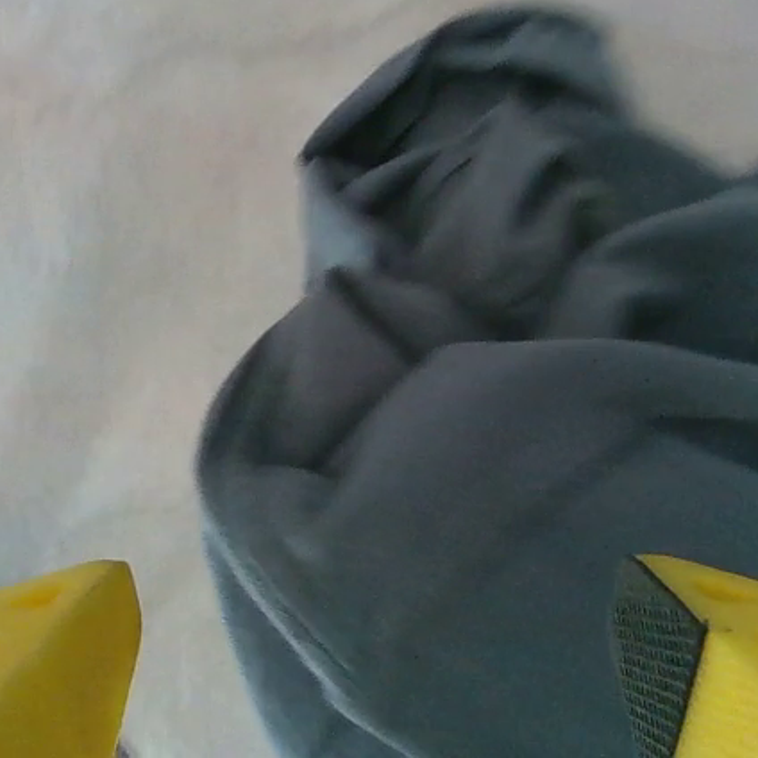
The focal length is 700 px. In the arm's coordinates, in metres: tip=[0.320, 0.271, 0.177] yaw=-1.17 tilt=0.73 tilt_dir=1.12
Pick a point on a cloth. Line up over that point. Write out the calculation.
Cloth: pixel (572, 351)
Going straight down, the gripper lands at: (499, 528)
Gap right in the image ≈ 0.010 m
Gap up in the image ≈ 0.034 m
Image right, in the arm's axes = (cos(yaw), sin(yaw)) = (cos(-1.17), sin(-1.17)) = (0.390, -0.921)
Image up, in the arm's axes = (-sin(yaw), cos(yaw)) = (0.921, 0.390)
Move = gap right × image right + gap up × image up = 0.010 × (0.390, -0.921) + 0.034 × (0.921, 0.390) = (0.035, 0.004) m
New position = tip + move = (0.320, 0.271) + (0.035, 0.004) = (0.355, 0.275) m
Length of the move = √(0.035² + 0.004²) = 0.035 m
Lined up already (within 0.02 m)? 0.035 ≥ 0.02, so no
